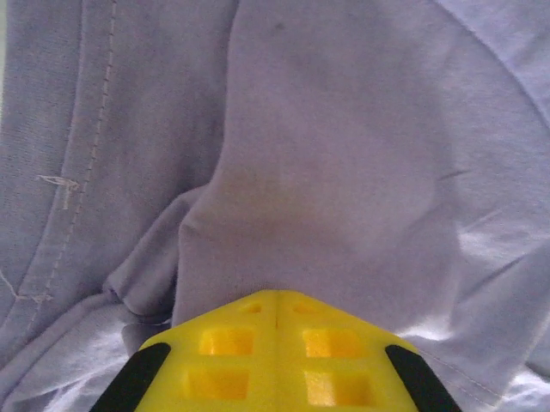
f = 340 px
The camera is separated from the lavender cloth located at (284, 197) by 92 mm.
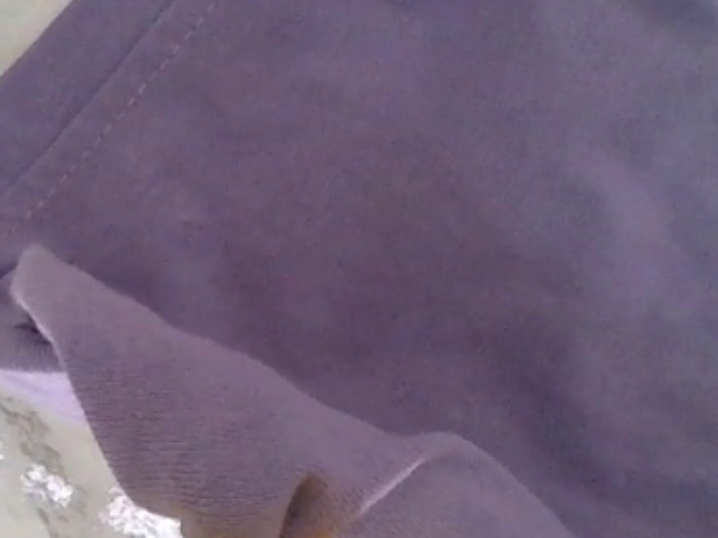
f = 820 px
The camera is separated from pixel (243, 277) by 155 mm.
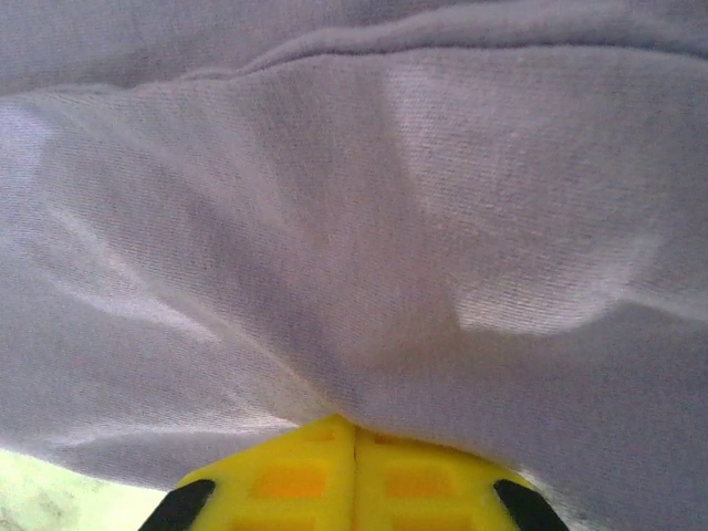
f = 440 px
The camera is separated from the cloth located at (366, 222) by 77 mm.
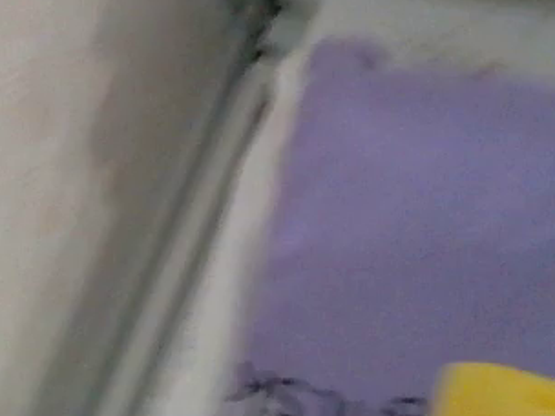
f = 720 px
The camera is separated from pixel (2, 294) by 316 mm.
